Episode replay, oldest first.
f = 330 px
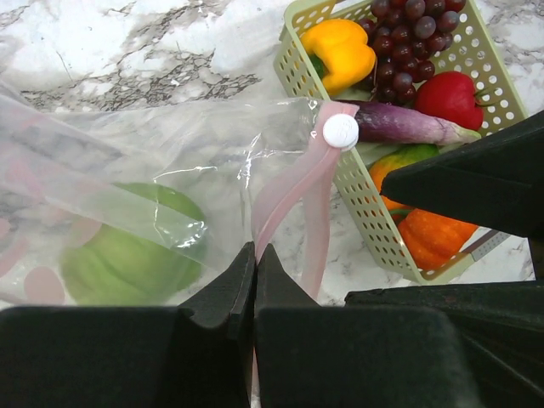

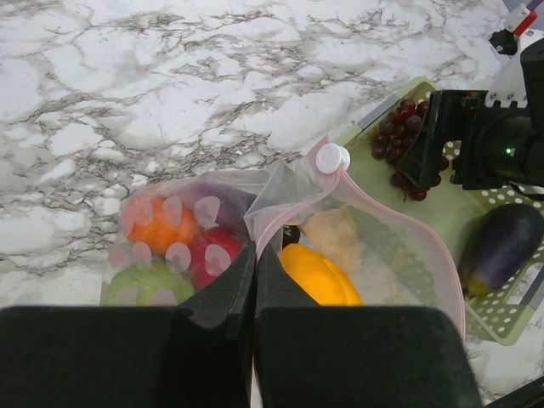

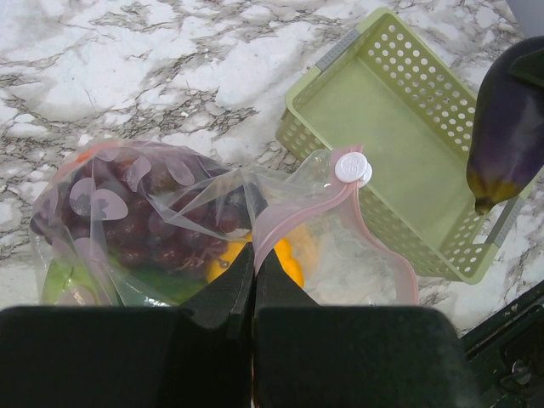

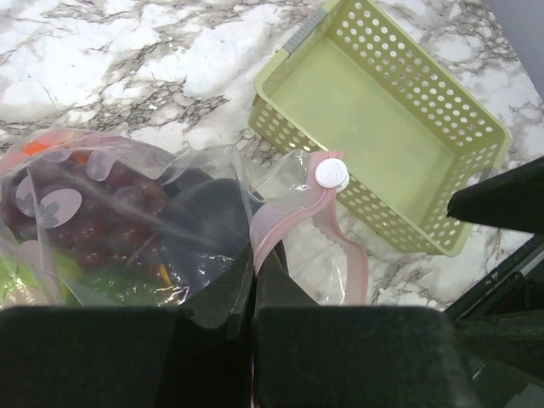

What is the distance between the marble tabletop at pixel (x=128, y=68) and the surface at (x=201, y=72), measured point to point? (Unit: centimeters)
Straight line: 8.4 cm.
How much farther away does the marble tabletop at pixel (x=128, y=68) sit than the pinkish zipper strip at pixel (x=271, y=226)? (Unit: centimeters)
by 25.1 cm
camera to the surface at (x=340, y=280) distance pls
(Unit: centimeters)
Depth: 41.3 cm.
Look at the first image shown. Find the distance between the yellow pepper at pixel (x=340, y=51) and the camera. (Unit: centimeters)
Its depth is about 31.4 cm.
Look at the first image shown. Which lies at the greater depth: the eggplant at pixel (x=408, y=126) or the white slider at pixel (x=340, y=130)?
The eggplant is the more distant one.
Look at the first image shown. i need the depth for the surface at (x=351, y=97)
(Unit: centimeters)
38.9 cm, roughly.
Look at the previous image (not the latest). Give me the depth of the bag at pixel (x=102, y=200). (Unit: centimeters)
About 21.1 cm from the camera.
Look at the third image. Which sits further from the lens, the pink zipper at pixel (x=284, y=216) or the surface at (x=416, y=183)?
The surface at (x=416, y=183) is the farther one.
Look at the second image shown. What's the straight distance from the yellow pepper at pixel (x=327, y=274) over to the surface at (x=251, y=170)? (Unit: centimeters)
It comes to 22.2 cm.
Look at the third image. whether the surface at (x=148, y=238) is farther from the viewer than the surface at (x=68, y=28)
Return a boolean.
False
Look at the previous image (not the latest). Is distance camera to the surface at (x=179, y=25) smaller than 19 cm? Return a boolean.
False
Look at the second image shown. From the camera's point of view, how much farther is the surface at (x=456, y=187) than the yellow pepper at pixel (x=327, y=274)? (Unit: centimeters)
The surface at (x=456, y=187) is farther by 26.4 cm.
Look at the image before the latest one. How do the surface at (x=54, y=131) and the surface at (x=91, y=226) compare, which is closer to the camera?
the surface at (x=91, y=226)
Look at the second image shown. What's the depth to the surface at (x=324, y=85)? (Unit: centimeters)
Estimated at 51.6 cm.
